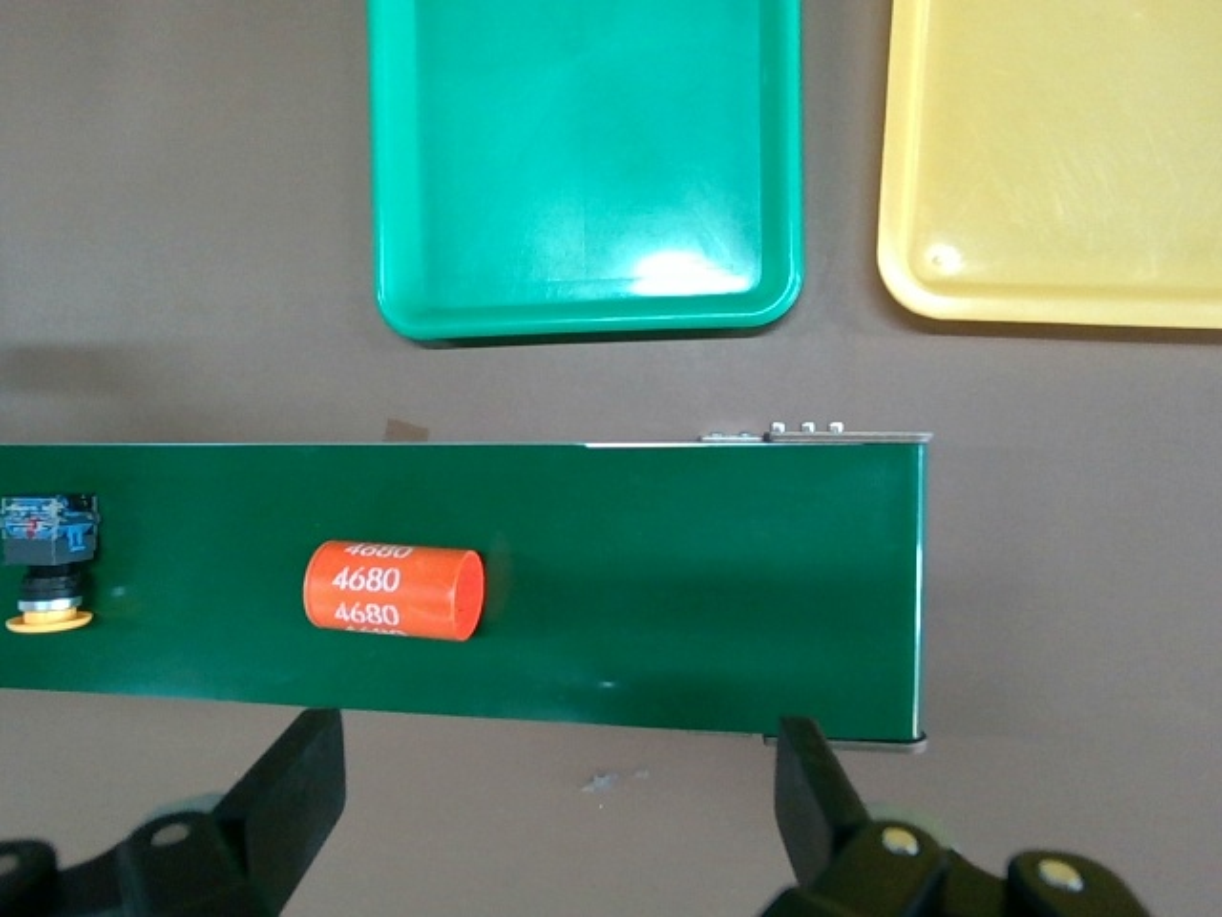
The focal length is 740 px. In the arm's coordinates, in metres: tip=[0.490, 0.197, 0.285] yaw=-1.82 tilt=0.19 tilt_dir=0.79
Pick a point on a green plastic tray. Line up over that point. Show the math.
Green plastic tray: at (587, 161)
Going straight down, the gripper lands at: (663, 568)
Error right in the image ≈ -0.049 m
Error up in the image ≈ 0.237 m
Image right, in the arm's axes = (cos(yaw), sin(yaw)) = (cos(-1.82), sin(-1.82)) = (-0.247, -0.969)
Image up, in the arm's axes = (-sin(yaw), cos(yaw)) = (0.969, -0.247)
Move = error right * image right + error up * image up = -0.049 * (-0.247, -0.969) + 0.237 * (0.969, -0.247) = (0.242, -0.011) m
Target = tip + move = (0.490, 0.197) + (0.242, -0.011) = (0.732, 0.186) m
Distance to move = sqrt(0.242^2 + (-0.011)^2) = 0.242 m
Lined up to begin with (within 0.02 m)? 0.242 >= 0.02, so no
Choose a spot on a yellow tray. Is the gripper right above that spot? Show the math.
Yellow tray: at (1054, 144)
Going straight down, the gripper lands at: (663, 568)
Error right in the image ≈ 0.214 m
Error up in the image ≈ 0.228 m
Image right, in the arm's axes = (cos(yaw), sin(yaw)) = (cos(-1.82), sin(-1.82)) = (-0.247, -0.969)
Image up, in the arm's axes = (-sin(yaw), cos(yaw)) = (0.969, -0.247)
Move = error right * image right + error up * image up = 0.214 * (-0.247, -0.969) + 0.228 * (0.969, -0.247) = (0.168, -0.264) m
Target = tip + move = (0.490, 0.197) + (0.168, -0.264) = (0.658, -0.067) m
Distance to move = sqrt(0.168^2 + (-0.264)^2) = 0.313 m
Lined up (within 0.02 m)? 0.313 >= 0.02, so no
